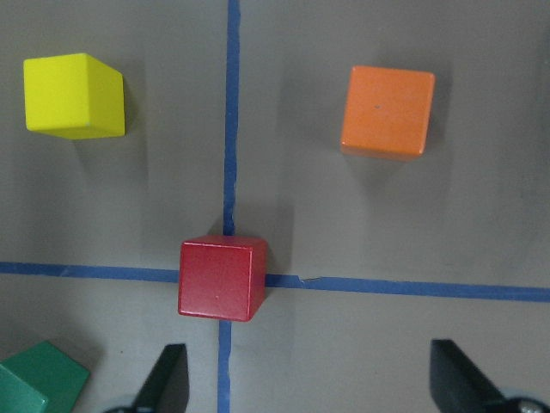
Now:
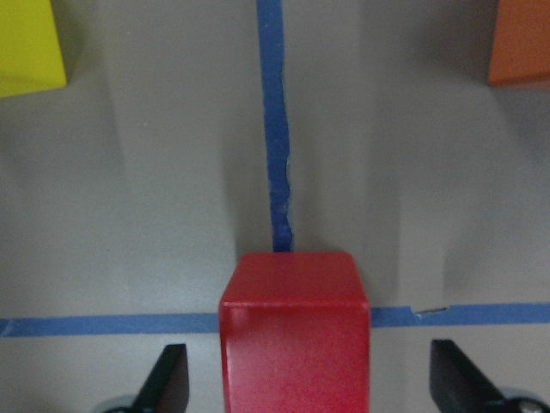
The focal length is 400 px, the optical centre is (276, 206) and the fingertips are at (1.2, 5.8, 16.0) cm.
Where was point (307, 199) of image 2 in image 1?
[243, 206]
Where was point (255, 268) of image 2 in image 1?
[207, 238]
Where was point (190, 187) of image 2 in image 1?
[181, 196]
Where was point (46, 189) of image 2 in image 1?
[103, 191]
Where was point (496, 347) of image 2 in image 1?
[347, 305]
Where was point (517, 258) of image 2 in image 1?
[359, 251]
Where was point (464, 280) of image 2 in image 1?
[329, 261]
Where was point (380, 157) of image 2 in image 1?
[284, 187]
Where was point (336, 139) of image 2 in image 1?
[261, 175]
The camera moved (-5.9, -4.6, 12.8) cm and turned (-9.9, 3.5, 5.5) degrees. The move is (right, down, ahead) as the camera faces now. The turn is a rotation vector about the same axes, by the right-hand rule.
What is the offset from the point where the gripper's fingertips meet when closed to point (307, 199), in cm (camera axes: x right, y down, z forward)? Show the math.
In image 1: (243, 206)
Lens distortion: small
Corrected for the turn = (243, 206) rotated by (9.9, -3.5, -5.5) degrees = (214, 140)
Parallax in x = 214 − 307 = -93 px
Pixels from centre = 214 − 276 = -62 px
Depth = (focal length × move right − pixels from centre × move ahead) / parallax = (400 × (-5.9) − (-62) × 12.8) / (-93) = (-2360 − (-793.6)) / (-93) = -1566.4 / (-93) = 16.8 cm
Right of the camera = (x − centre x) × depth / focal length = (307 − 276) × 16.8 / 400 = 1.3 cm
Down from the camera = (y − centre y) × depth / focal length = (199 − 206) × 16.8 / 400 = -0.3 cm
Offset = (right, down, depth) − fingertips = (1.3, -0.3, 16.8) − (1.2, 5.8, 16.0) = (0.1, -6.1, 0.8) cm
Is that point where the fingertips would close? no
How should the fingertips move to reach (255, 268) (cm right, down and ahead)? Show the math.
In image 1: (207, 238)
Lens distortion: small
Corrected for the turn = (207, 238) rotated by (9.9, -3.5, -5.5) degrees = (182, 177)
Parallax in y = 177 − 268 = -91 px
Pixels from centre = 177 − 206 = -29 px
Depth = (focal length × move down − pixels from centre × move ahead) / parallax = (400 × (-4.6) − (-29) × 12.8) / (-91) = (-1840 − (-371.2)) / (-91) = -1468.8 / (-91) = 16.1 cm
Right of the camera = (x − centre x) × depth / focal length = (255 − 276) × 16.1 / 400 = -0.8 cm
Down from the camera = (y − centre y) × depth / focal length = (268 − 206) × 16.1 / 400 = 2.5 cm
Offset = (right, down, depth) − fingertips = (-0.8, 2.5, 16.1) − (1.2, 5.8, 16.0) = (-2.0, -3.3, 0.1) cm
Is that point where the fingertips would close? no
